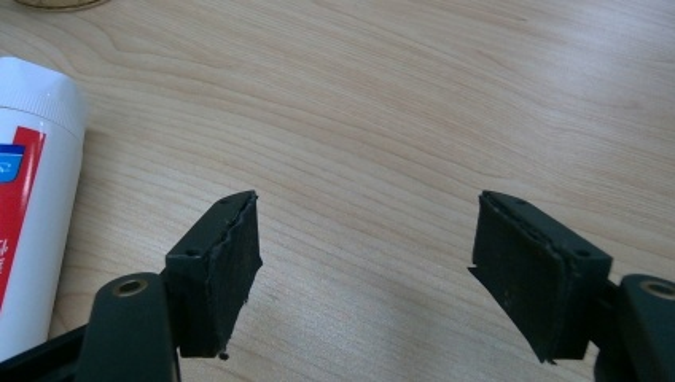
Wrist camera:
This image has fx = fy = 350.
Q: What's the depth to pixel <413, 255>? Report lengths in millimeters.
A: Its depth is about 139 mm.
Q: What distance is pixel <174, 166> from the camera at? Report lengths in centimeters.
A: It's 15.4 cm away.
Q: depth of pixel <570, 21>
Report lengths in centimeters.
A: I'd say 24.9 cm.
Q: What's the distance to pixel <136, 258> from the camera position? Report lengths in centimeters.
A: Roughly 13.0 cm.
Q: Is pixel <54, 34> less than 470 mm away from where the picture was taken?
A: yes
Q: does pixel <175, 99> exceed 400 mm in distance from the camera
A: no
